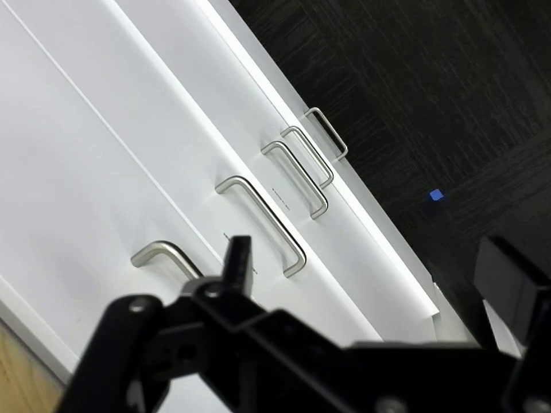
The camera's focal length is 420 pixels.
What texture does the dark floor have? Streaky, like wood grain
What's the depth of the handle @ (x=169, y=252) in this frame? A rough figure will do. Its depth is about 25 cm.
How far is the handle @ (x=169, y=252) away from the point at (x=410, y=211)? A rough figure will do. Roughly 84 cm.
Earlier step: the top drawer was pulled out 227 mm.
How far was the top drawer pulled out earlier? 227 mm
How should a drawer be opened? Grip its metal handle firmly and pull it straight out, slowly.
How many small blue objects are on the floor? One
